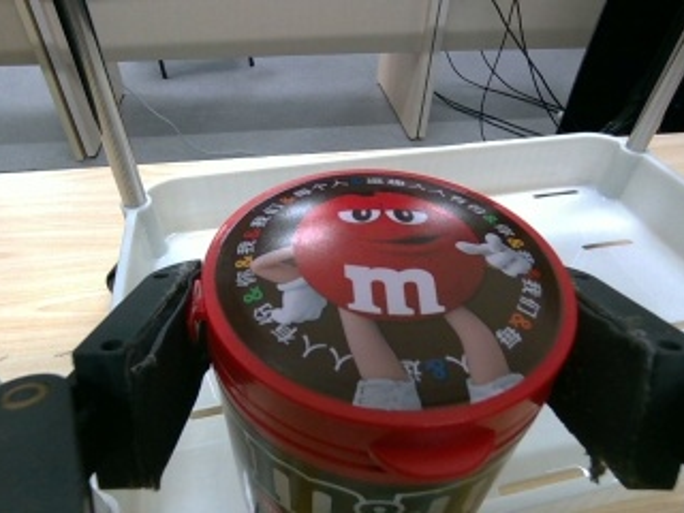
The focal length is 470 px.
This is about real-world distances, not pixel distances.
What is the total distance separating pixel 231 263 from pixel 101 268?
274mm

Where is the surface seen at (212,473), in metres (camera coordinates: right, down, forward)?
(-0.055, 0.092, 0.194)

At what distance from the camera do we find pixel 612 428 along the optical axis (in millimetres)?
74

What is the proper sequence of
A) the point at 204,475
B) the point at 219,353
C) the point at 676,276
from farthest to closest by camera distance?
the point at 676,276
the point at 204,475
the point at 219,353

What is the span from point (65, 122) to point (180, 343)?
64.21 inches

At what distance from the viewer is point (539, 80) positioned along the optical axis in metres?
2.055

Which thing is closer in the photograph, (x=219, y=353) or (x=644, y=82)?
(x=219, y=353)

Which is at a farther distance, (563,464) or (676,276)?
(676,276)

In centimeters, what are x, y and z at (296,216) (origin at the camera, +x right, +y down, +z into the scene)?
(-0.9, -0.7, 8.8)

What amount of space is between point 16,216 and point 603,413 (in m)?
0.399

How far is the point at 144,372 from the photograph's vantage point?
0.222ft

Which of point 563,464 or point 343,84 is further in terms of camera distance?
point 343,84

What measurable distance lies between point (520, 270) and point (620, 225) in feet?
0.893

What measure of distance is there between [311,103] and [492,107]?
0.753 metres

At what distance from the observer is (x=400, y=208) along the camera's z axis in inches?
3.61

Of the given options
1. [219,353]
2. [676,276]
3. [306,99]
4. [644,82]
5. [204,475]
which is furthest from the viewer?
[306,99]

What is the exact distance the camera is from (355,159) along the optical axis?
286 millimetres

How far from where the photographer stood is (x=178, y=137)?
1.630 meters

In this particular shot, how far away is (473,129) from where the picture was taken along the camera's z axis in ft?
6.037

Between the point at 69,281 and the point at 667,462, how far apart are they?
12.75 inches

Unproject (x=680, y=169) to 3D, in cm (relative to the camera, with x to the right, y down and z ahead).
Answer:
(32.3, -8.3, 45.0)

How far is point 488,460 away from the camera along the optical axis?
0.215 ft

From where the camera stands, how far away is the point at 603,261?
0.283m
